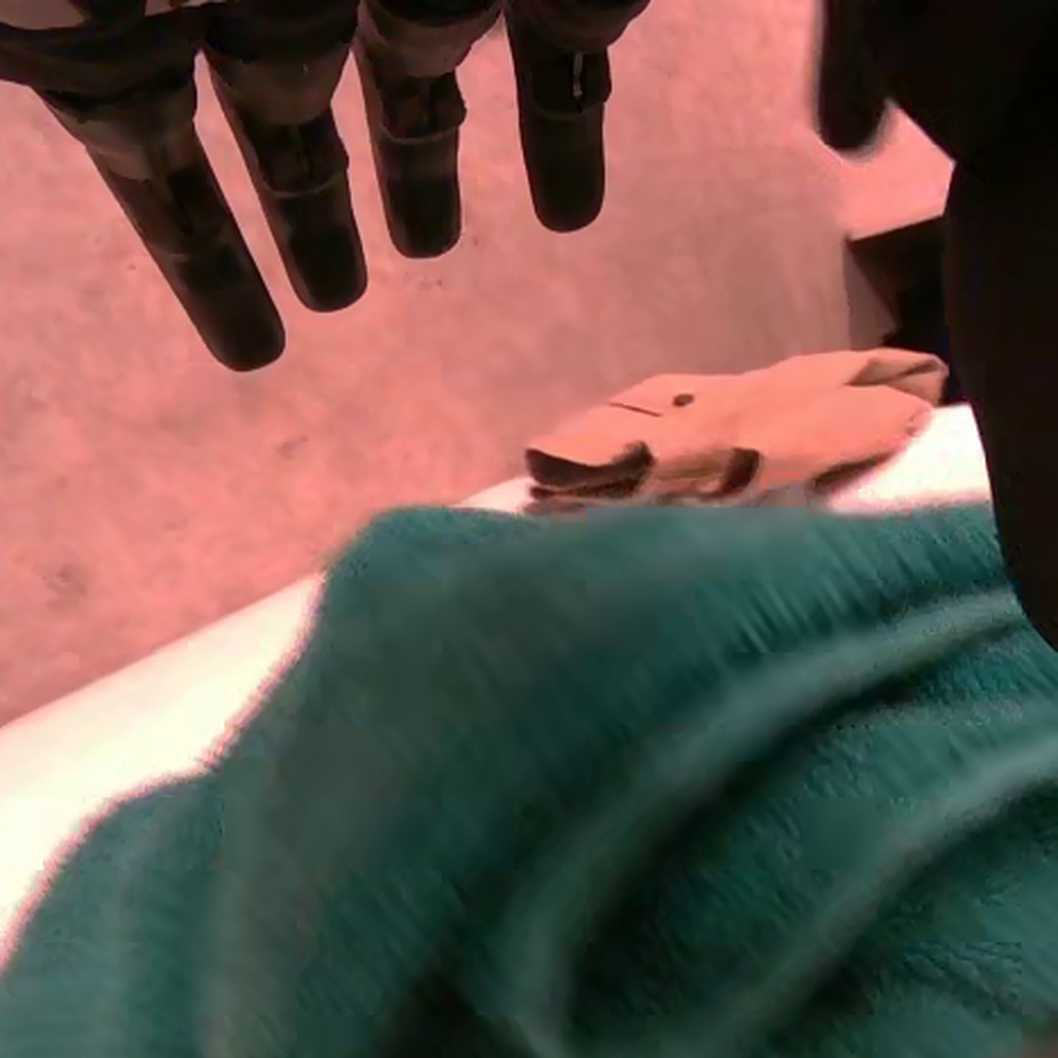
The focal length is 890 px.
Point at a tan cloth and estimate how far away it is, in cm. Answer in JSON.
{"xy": [673, 440], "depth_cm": 54.3}
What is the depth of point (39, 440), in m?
0.612
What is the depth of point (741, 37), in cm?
135.3
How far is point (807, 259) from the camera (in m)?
1.500
